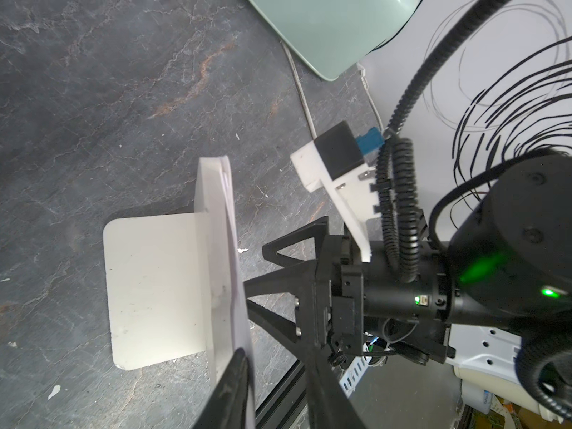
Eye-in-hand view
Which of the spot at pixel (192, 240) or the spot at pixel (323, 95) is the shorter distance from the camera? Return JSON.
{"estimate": "spot at pixel (192, 240)"}
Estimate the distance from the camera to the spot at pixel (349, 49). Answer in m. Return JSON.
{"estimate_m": 0.371}
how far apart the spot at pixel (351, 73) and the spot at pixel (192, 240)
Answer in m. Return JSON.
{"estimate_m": 0.446}
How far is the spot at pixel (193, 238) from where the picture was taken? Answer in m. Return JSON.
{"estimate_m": 0.282}
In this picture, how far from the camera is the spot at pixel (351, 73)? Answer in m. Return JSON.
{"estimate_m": 0.503}
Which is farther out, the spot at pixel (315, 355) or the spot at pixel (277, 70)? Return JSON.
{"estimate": "spot at pixel (277, 70)"}
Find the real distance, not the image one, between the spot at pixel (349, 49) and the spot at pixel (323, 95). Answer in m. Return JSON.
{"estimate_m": 0.088}
